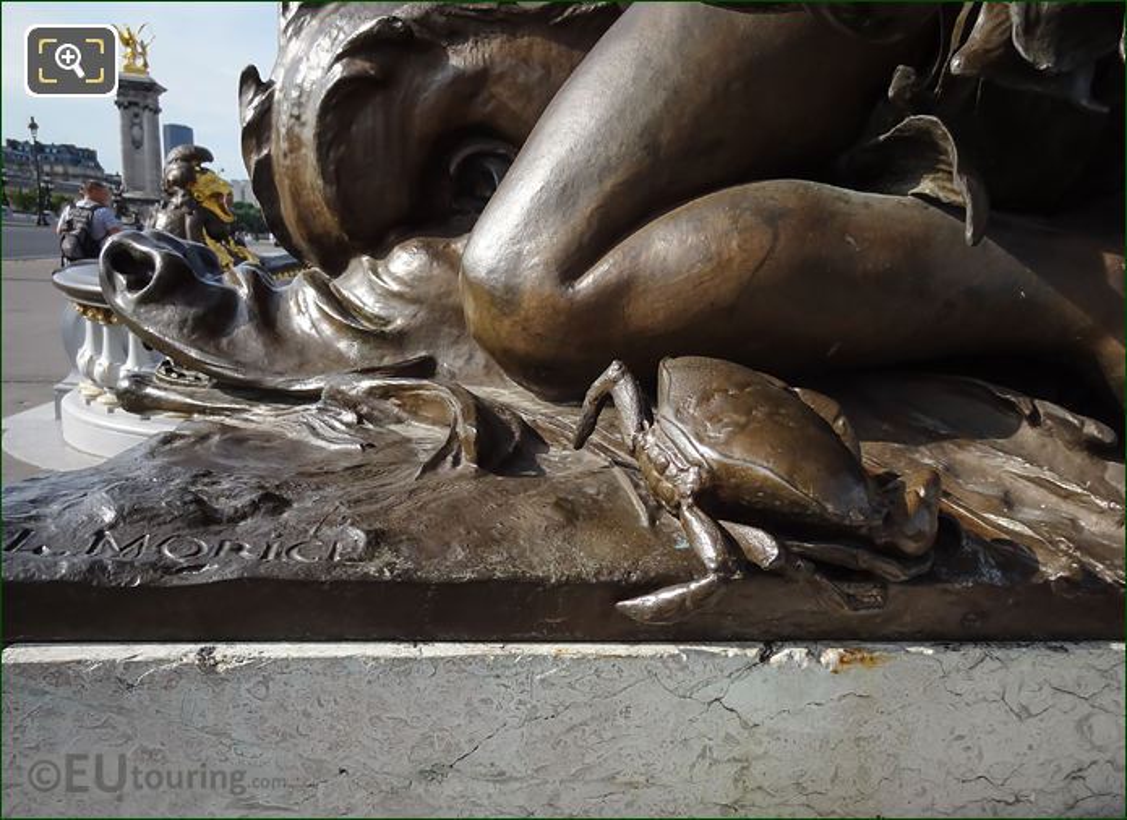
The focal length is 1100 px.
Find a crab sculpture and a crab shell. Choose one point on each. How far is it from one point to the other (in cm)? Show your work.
Crab sculpture: at (753, 474), depth ≈ 79.8 cm
Crab shell: at (761, 448), depth ≈ 80.5 cm
Offset across the image ≈ 2.0 cm
Depth offset = 80.5 - 79.8 = 0.7 cm
Straight-line distance = √(offset across the image² + depth offset²) = √(2.0² + 0.7²) = 2.1 cm
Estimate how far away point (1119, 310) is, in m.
0.96
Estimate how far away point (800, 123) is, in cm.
100.2
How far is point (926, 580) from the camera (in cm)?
82.5
